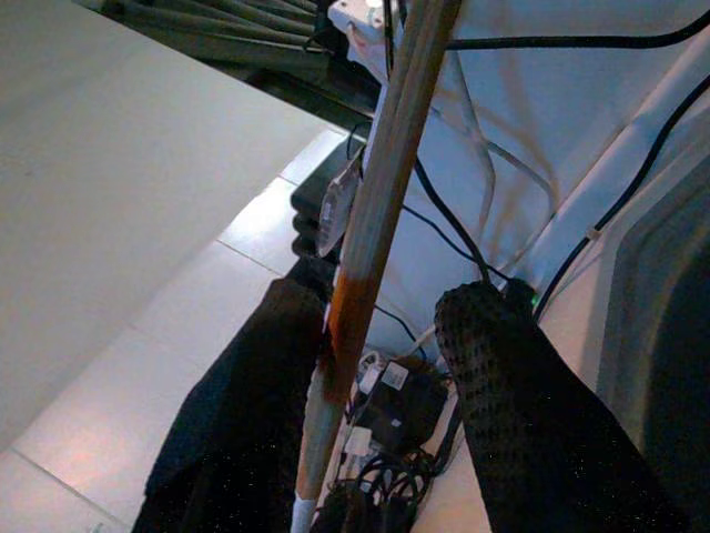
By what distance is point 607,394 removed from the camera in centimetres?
25.2

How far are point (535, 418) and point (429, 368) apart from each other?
64.7 centimetres

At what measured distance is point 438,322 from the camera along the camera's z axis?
103mm

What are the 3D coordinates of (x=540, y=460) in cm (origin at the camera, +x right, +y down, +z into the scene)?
(2.6, 2.8, 6.2)

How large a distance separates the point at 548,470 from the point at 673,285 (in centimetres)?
25.3

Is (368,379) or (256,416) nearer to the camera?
(256,416)

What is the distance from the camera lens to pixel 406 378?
67.6 cm

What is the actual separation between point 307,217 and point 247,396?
620 millimetres

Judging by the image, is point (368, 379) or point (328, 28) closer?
point (328, 28)

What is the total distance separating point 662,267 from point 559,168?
0.145m

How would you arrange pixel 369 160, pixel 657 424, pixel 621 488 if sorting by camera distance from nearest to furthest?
pixel 621 488
pixel 369 160
pixel 657 424

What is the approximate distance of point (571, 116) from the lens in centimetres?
34.9

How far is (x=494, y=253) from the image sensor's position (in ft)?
1.563

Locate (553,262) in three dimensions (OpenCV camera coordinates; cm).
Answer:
(19.8, 0.2, 44.1)

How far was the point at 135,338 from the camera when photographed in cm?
91.4

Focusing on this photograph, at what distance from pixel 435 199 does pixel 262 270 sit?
26.56 inches

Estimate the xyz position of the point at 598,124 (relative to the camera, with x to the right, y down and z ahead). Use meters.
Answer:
(0.191, -0.106, 0.346)

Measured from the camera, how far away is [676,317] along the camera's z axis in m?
0.250

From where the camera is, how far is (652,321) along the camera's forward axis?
0.256 metres

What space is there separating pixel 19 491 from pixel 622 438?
1.047m

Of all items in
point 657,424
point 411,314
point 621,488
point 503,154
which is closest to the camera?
point 621,488

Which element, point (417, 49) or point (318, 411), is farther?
point (318, 411)

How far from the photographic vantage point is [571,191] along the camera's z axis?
1.296 ft
